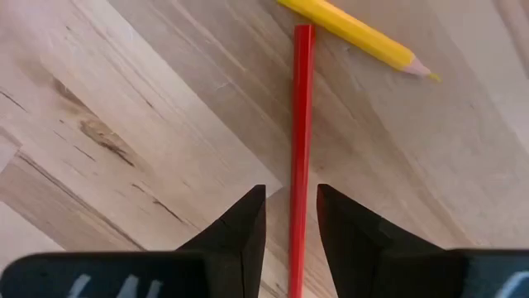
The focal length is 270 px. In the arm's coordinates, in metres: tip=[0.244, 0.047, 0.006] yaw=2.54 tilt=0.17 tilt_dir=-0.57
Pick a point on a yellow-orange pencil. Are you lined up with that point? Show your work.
Yellow-orange pencil: at (357, 36)
Going straight down, the gripper lands at: (298, 181)
Offset right in the image ≈ 0.018 m
Offset up in the image ≈ 0.060 m
Image right, in the arm's axes = (cos(yaw), sin(yaw)) = (cos(2.54), sin(2.54)) = (-0.824, 0.566)
Image up, in the arm's axes = (-sin(yaw), cos(yaw)) = (-0.566, -0.824)
Move = offset right * image right + offset up * image up = 0.018 * (-0.824, 0.566) + 0.060 * (-0.566, -0.824) = (-0.049, -0.039) m
Goal = tip + move = (0.244, 0.047) + (-0.049, -0.039) = (0.195, 0.008) m
Distance to move = sqrt((-0.049)^2 + (-0.039)^2) = 0.063 m
Lined up (within 0.02 m)? 0.063 >= 0.02, so no
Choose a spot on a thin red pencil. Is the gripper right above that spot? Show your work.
Thin red pencil: at (302, 141)
Going straight down, the gripper lands at: (298, 181)
Offset right in the image ≈ 0.001 m
Offset up in the image ≈ 0.019 m
Image right, in the arm's axes = (cos(yaw), sin(yaw)) = (cos(2.54), sin(2.54)) = (-0.824, 0.566)
Image up, in the arm's axes = (-sin(yaw), cos(yaw)) = (-0.566, -0.824)
Move = offset right * image right + offset up * image up = 0.001 * (-0.824, 0.566) + 0.019 * (-0.566, -0.824) = (-0.012, -0.015) m
Goal = tip + move = (0.244, 0.047) + (-0.012, -0.015) = (0.232, 0.032) m
Distance to move = sqrt((-0.012)^2 + (-0.015)^2) = 0.019 m
Lined up (within 0.02 m)? 0.019 < 0.02, so yes
